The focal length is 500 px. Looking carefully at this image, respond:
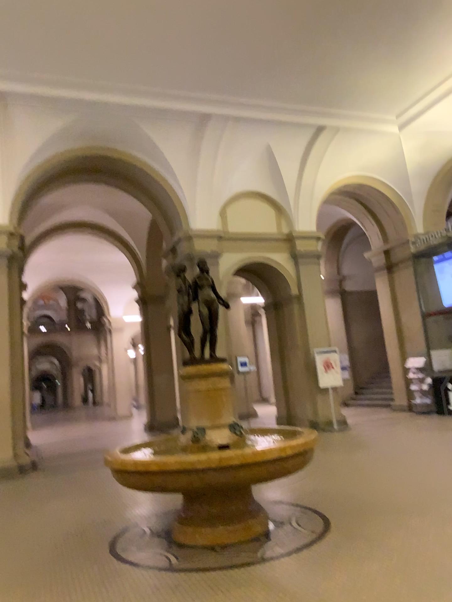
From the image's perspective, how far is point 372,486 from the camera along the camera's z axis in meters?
4.72

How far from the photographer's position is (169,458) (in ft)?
12.2

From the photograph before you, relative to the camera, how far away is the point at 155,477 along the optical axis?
12.4ft

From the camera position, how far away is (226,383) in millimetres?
4695

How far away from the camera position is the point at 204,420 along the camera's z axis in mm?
4652

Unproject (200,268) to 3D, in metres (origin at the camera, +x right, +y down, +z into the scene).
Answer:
(-0.24, -0.26, 4.88)

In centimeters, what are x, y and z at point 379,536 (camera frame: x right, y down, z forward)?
(117, 184, 381)

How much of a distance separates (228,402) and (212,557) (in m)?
1.34

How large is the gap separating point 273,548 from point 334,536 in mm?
488

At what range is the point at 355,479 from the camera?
16.2ft

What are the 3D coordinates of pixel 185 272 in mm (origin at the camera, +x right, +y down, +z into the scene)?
(-377, -210, 4832)

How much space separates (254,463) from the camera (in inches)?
149

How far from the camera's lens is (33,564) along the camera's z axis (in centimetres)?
387

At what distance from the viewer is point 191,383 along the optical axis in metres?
4.60
